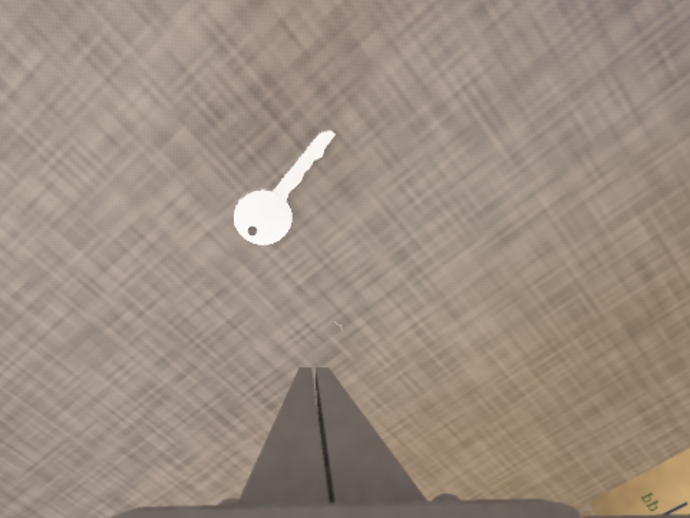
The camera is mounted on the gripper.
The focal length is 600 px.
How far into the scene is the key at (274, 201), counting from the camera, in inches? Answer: 8.7 inches
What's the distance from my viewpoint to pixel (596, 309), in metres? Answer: 0.263 metres
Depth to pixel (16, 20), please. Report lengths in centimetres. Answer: 18.5 centimetres
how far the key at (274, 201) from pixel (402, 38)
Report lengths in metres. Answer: 0.070 metres
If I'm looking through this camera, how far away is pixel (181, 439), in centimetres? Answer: 26.8 centimetres
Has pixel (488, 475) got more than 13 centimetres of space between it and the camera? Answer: yes
